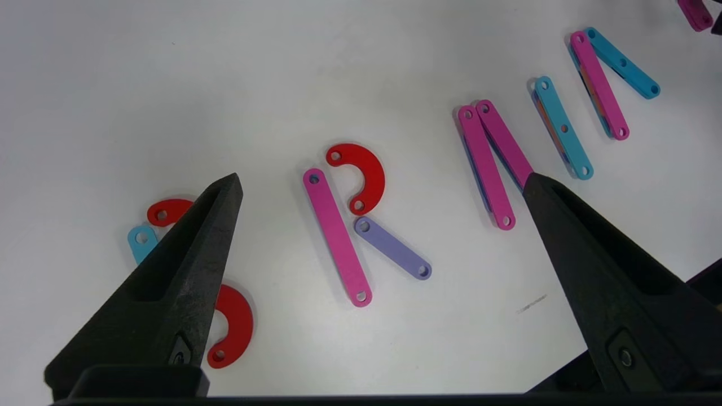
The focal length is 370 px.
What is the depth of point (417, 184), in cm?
35.6
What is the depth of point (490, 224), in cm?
36.8
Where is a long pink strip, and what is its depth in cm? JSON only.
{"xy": [593, 75], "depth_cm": 39.3}
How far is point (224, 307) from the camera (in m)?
0.308
